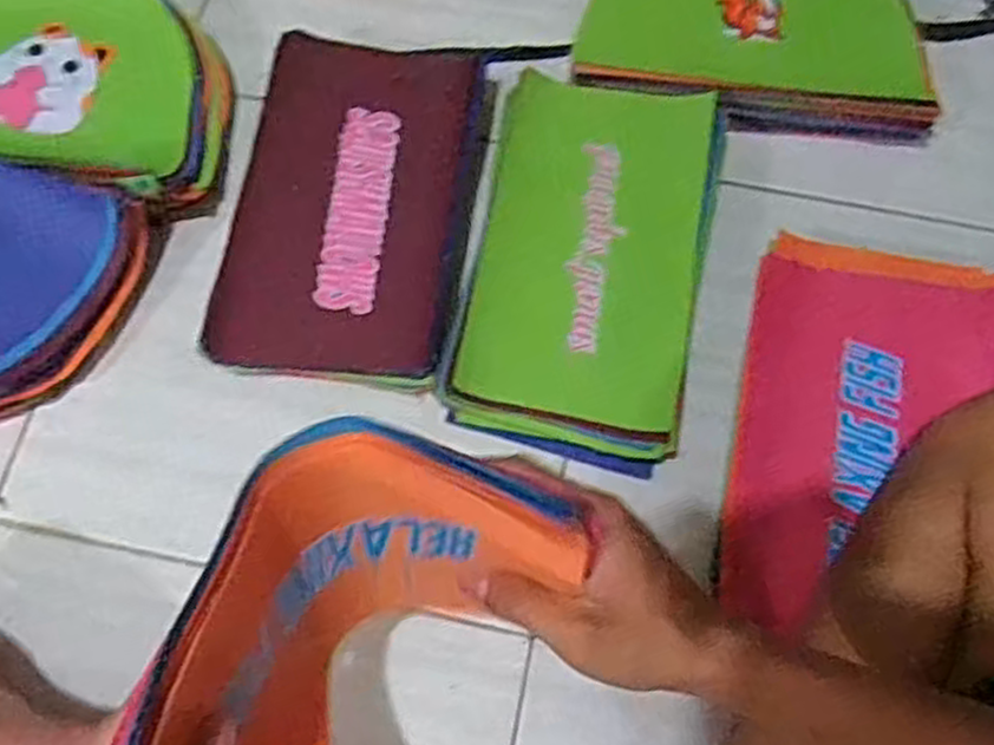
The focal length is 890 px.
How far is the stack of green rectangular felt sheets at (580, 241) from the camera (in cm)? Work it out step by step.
Opposite edges: (608, 89), (554, 444)
Actual size ≈ 27.6 cm
Apparent size = √((608 - 554)² + (444 - 89)²) = 359 px
Distance from the camera = focal length × actual size / apparent size = 890 × 27.6 / 359 = 68.4 cm
